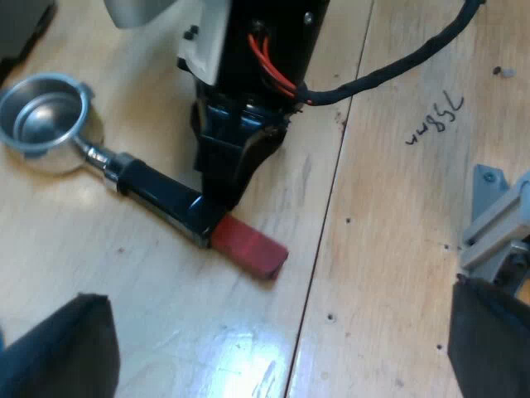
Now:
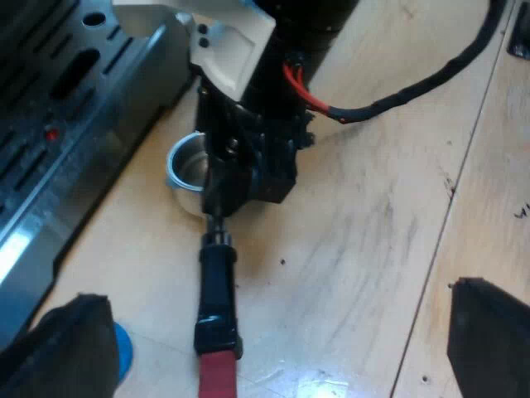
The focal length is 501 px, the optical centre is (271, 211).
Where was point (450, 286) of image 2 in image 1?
[349, 221]
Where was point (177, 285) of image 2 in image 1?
[51, 259]
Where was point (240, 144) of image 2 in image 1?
moved
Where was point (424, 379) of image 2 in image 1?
[329, 317]
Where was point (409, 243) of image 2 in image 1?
[304, 182]
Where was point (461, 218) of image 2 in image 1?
[354, 151]
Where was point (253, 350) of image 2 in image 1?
[147, 316]
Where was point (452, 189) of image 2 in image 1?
[343, 122]
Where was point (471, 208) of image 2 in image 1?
[363, 140]
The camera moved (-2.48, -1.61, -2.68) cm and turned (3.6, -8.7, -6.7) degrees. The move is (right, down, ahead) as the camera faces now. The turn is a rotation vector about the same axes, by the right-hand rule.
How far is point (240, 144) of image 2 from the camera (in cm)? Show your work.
In image 1: it moved, so can't triangulate
Estimated depth ≈ 27.3 cm
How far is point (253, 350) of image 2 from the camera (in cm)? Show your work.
In image 1: (147, 316)
Lens distortion: small
Corrected for the turn = (147, 316) rotated by (-3.6, 8.7, 6.7) degrees = (211, 335)
Disparity in x = 211 - 253 = -42 px
Pixels from centre = 211 - 271 = -60 px
Depth = (focal length × move right - pixels from centre × move ahead) / disparity = (501 × (-2.48) - (-60) × (-2.68)) / (-42) = (-1242.48 - 160.8) / (-42) = -1403.28 / (-42) = 33.4 cm
